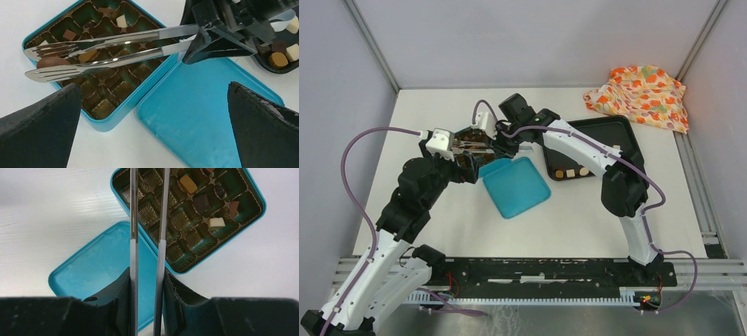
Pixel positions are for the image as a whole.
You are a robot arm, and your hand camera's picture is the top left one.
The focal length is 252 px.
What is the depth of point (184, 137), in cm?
37.9
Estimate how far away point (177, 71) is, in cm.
43.1
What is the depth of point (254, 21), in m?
0.179
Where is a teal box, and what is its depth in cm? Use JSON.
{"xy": [63, 14], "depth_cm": 40.6}
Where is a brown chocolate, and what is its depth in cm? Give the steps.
Pixel: (51, 62)
Opposite edges: (36, 63), (65, 60)
Size in the image = √((65 - 36)² + (63 - 60)²) = 29 px
Actual size ≈ 2.9 cm
Distance from the camera = focal length × actual size / size in the image = 252 × 2.9 / 29 = 25.2 cm
